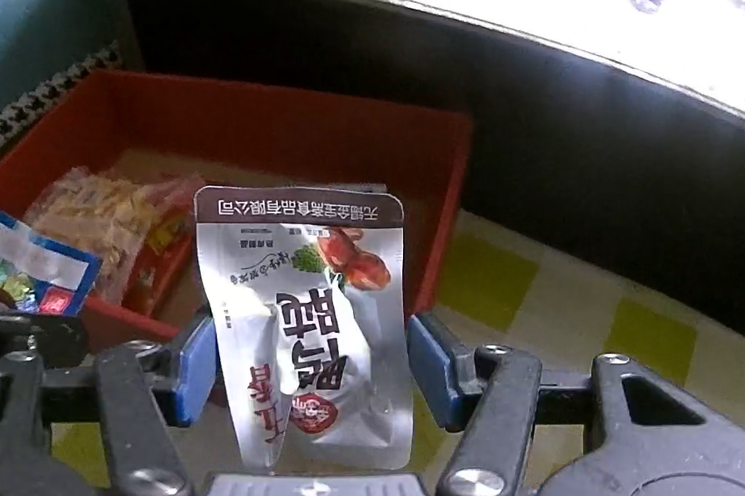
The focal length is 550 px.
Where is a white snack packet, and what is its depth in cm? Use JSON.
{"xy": [302, 268], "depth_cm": 14.0}
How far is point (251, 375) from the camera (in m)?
0.128
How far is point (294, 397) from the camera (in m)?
0.128
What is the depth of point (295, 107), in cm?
34.3
